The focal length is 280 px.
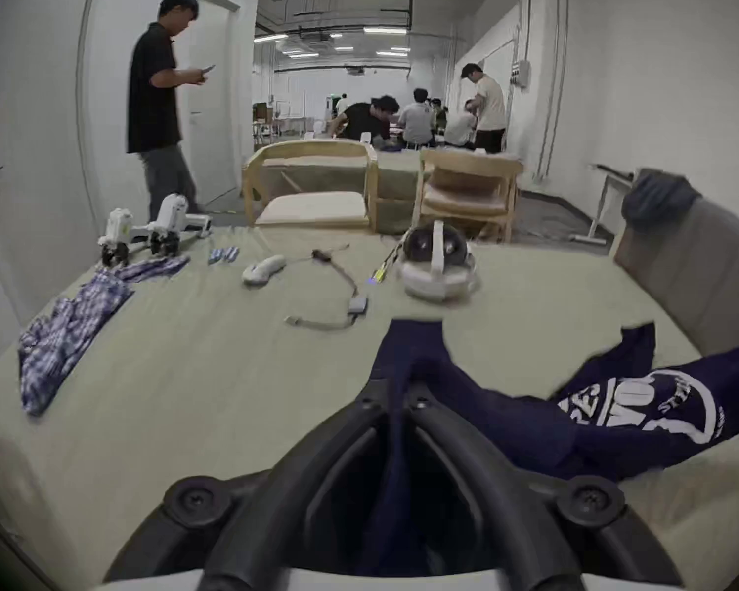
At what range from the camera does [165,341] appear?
48.1cm

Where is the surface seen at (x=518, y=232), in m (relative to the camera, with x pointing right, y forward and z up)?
(1.341, 2.256, 0.558)

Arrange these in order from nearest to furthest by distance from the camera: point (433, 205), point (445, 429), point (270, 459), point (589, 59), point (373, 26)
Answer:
point (445, 429)
point (270, 459)
point (433, 205)
point (589, 59)
point (373, 26)

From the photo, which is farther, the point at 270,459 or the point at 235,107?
the point at 235,107

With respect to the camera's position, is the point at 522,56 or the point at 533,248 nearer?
the point at 533,248

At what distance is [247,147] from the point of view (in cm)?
310.4

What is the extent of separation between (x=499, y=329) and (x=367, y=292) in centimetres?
30.1

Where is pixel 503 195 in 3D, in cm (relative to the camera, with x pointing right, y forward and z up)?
(77.1, 142.3, 56.6)

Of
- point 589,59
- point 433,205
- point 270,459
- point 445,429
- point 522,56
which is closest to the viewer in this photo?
point 445,429

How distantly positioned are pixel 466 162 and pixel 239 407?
1256 mm

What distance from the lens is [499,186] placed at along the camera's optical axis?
1443 mm

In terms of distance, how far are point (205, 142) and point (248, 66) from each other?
1.250m

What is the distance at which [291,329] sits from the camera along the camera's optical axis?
21.02 inches

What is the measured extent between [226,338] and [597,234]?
128.15 inches

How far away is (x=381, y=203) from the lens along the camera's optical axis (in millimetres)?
1837

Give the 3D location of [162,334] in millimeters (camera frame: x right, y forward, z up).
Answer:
(-438, 496, -92)

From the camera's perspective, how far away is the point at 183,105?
71.43 inches

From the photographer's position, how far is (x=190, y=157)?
2.147 metres

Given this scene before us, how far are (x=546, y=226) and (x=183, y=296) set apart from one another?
2.986 m

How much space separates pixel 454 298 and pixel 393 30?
24.877ft

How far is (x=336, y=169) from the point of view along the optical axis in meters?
1.743

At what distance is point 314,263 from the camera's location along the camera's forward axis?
74.6 centimetres

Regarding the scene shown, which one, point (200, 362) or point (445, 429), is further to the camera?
point (200, 362)
